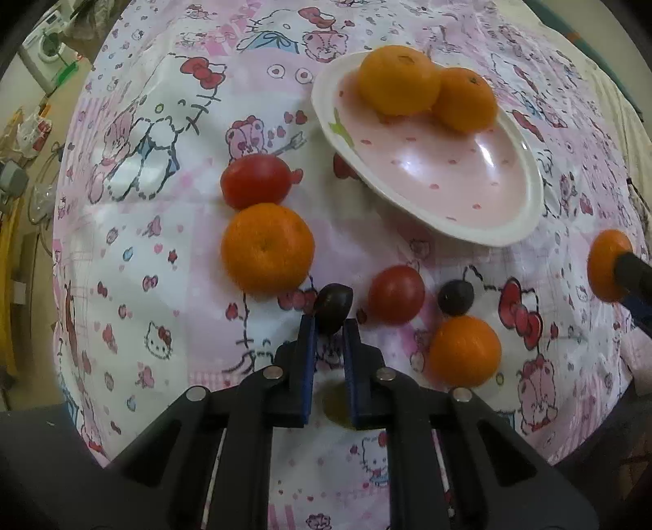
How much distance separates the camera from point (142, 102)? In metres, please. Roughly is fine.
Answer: about 0.12 m
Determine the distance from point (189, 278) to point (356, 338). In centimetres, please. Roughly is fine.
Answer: about 9 cm
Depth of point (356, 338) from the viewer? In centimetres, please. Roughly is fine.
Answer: about 10 cm
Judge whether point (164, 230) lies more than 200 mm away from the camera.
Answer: no
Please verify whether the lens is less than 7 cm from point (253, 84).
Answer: no
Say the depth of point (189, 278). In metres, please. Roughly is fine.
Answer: about 0.11 m
